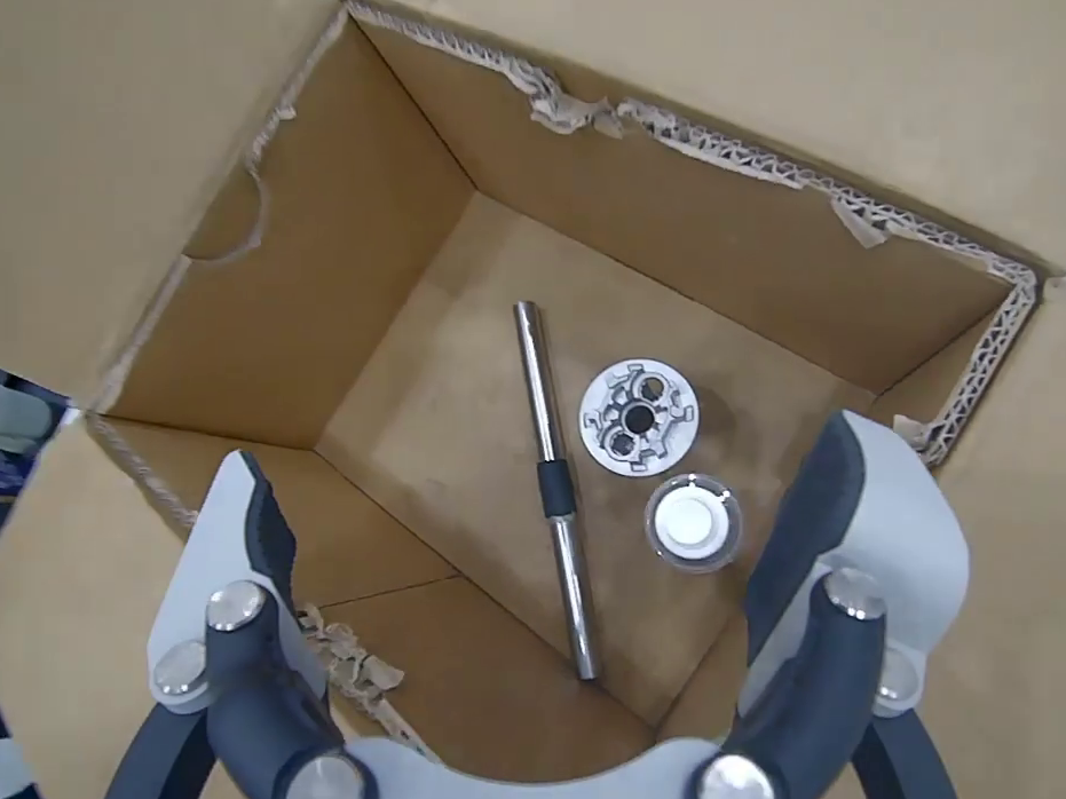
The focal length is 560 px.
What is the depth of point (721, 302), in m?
0.306
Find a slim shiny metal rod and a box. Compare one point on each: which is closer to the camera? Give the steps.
Slim shiny metal rod: pixel (554, 477), depth ~ 32.1 cm
Box: pixel (794, 100), depth ~ 17.8 cm
Depths: 17.8 < 32.1
Closer to the camera: box
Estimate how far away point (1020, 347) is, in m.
0.149
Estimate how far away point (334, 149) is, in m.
0.292
